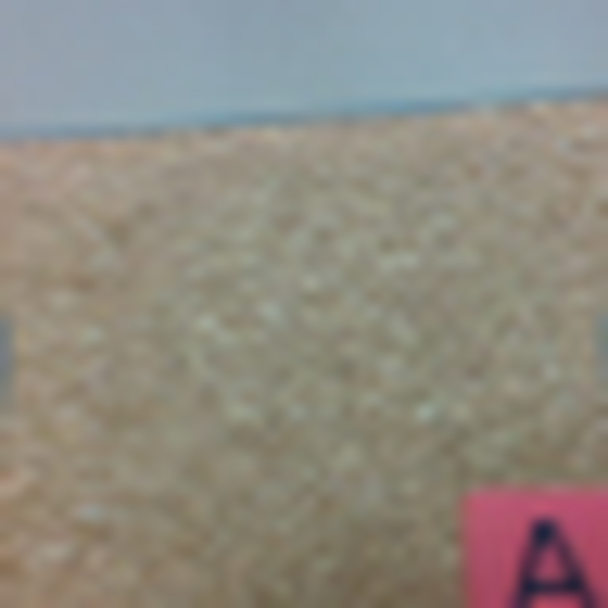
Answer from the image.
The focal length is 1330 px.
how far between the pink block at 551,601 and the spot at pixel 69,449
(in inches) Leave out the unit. 5.1
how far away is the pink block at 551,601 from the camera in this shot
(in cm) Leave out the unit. 24.6
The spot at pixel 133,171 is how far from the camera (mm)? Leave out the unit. 382
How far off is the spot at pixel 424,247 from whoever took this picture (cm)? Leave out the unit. 35.2
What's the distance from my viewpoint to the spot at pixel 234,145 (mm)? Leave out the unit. 384
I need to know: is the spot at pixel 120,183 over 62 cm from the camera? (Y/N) N
